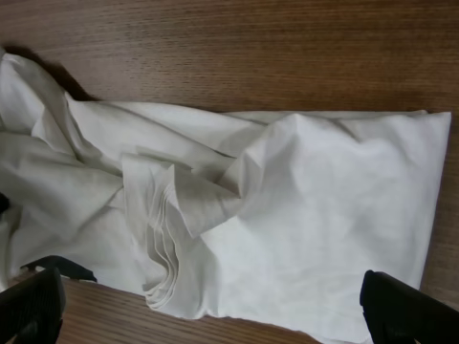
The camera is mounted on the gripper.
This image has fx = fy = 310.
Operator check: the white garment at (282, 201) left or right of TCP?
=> Easy: right.
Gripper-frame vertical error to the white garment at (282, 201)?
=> Shift 0.036 m down.
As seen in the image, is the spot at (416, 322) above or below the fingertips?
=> In the image, the spot at (416, 322) is below the fingertips.
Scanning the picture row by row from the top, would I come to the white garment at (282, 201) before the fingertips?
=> Yes.
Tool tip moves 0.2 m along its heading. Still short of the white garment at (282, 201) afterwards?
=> No.
